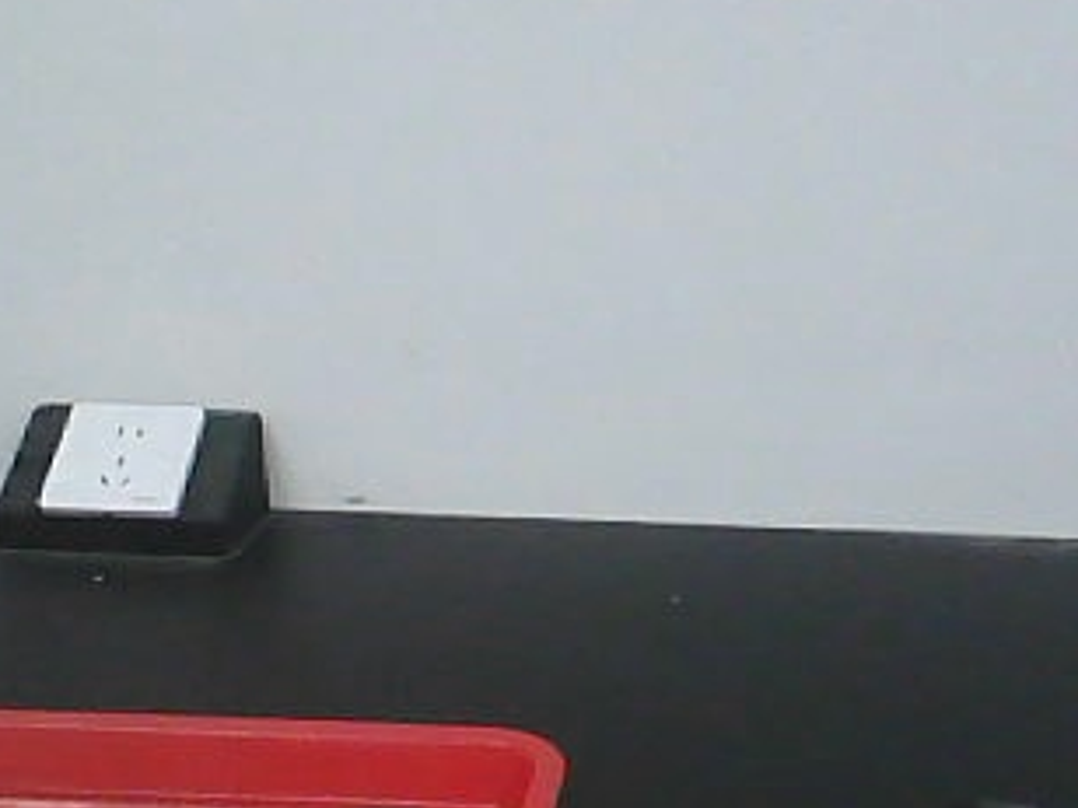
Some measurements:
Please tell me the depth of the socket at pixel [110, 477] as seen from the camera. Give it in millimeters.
That's 1084 millimeters.
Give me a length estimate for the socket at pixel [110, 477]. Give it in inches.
close to 6.1 inches
